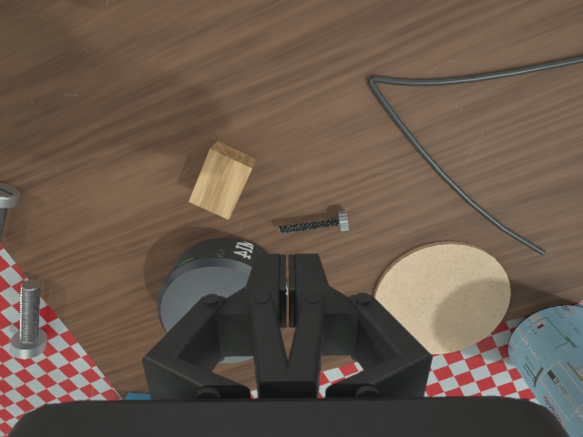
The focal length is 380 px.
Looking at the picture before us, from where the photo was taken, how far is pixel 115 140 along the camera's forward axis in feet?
0.782

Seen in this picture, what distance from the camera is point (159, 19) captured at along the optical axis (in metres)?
0.210

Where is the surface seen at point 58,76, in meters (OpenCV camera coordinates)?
(-0.137, -0.083, 0.224)

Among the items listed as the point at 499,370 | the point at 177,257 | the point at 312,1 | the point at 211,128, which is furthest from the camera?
the point at 499,370

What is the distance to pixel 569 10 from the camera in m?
0.200

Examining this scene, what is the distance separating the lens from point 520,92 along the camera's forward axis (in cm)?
21.8

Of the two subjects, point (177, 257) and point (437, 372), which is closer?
point (177, 257)

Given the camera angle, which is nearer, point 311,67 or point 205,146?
point 311,67

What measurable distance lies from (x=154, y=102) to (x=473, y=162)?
0.197 meters

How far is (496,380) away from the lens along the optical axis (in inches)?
12.00

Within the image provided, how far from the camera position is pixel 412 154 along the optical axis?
23.4 cm

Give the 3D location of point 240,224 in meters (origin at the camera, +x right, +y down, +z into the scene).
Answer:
(-0.035, 0.004, 0.258)

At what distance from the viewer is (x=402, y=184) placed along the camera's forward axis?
0.242 m

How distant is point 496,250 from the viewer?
258 millimetres

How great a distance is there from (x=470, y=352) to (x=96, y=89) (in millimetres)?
318

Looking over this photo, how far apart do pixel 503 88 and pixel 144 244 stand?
0.808 feet

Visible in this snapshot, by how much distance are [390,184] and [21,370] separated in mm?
336
